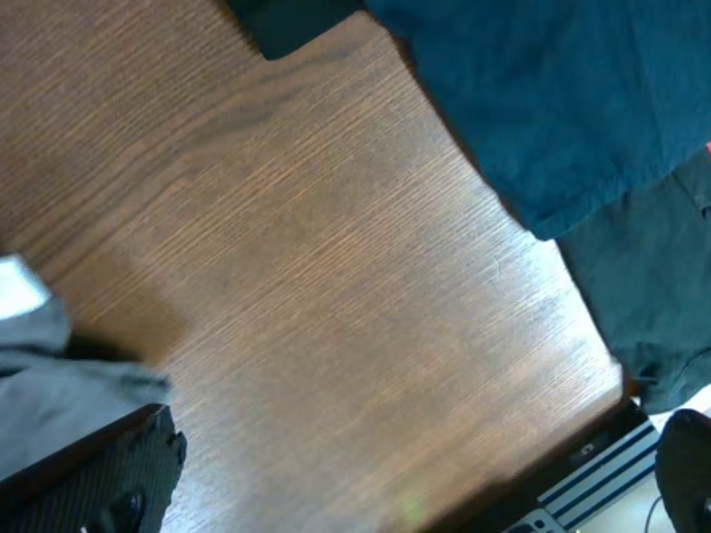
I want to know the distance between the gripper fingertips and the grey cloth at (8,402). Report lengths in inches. 10.3
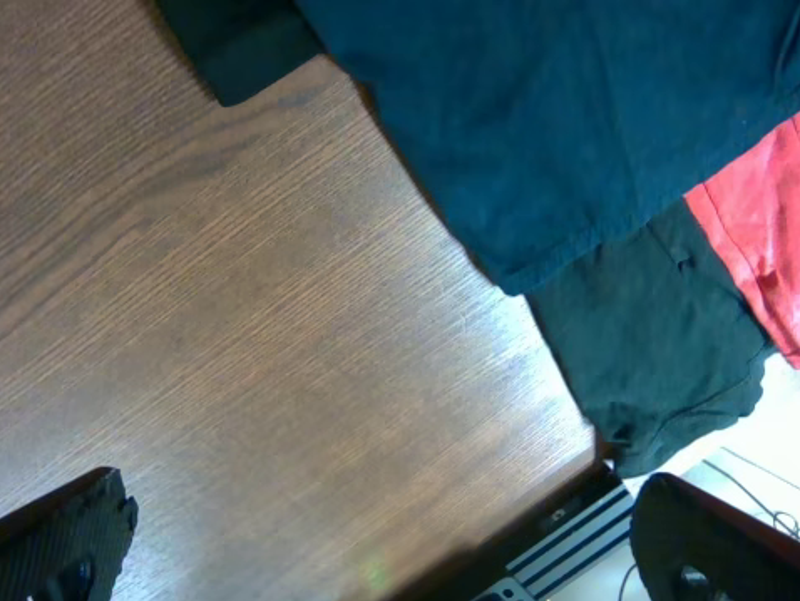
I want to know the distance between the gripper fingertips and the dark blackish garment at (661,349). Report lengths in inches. 12.0
